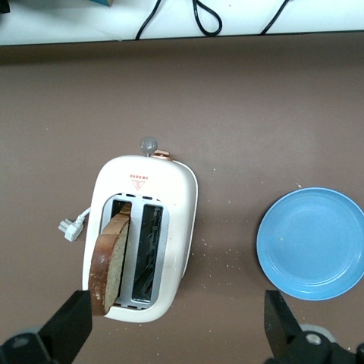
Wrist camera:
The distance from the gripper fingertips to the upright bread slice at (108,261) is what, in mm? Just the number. 167
